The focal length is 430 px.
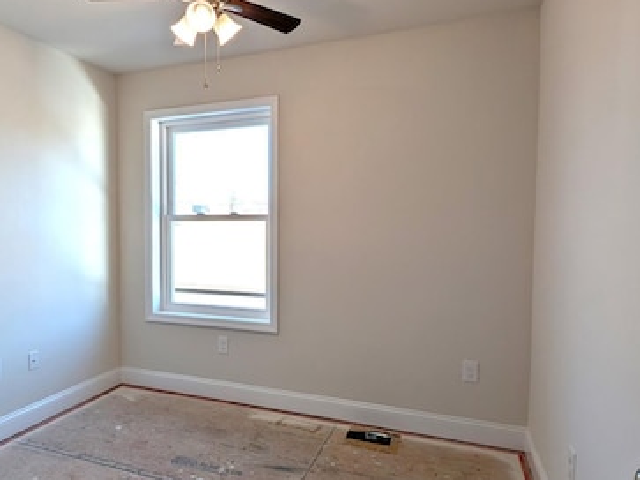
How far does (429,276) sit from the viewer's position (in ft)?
8.89

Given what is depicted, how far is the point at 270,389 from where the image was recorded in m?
2.96

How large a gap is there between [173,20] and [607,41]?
2042mm

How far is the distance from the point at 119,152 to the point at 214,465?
2.38m

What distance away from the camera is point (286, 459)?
2.31 meters

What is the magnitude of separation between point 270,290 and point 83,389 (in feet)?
5.12

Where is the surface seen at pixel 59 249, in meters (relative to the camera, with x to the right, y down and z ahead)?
(-1.80, 0.07, 2.70)

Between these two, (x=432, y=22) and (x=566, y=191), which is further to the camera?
(x=432, y=22)

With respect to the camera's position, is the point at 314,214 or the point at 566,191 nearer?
the point at 566,191

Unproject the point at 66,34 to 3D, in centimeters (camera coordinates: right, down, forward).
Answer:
(-157, -127, 247)

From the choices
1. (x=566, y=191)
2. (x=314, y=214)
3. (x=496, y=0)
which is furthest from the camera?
(x=314, y=214)

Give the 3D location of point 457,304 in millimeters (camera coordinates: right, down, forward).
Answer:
(779, 386, 2679)

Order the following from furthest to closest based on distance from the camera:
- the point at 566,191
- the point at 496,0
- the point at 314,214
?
the point at 314,214 → the point at 496,0 → the point at 566,191

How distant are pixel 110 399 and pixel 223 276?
48.4 inches

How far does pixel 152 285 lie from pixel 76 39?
1.76 metres

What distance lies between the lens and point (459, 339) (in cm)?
268

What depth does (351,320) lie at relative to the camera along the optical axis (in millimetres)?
2825

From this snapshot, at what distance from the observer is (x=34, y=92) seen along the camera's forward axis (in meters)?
2.49

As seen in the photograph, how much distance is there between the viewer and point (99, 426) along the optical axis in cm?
250

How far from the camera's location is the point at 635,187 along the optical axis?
4.05ft

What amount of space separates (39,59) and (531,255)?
319 centimetres

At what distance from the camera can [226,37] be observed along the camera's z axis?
2.01 metres

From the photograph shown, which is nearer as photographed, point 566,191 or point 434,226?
point 566,191
